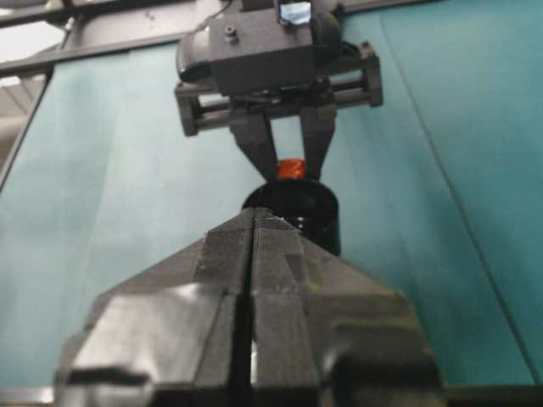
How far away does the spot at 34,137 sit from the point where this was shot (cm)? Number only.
64.9
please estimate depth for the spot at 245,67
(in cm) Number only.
30.6
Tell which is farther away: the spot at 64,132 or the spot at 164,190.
spot at 64,132
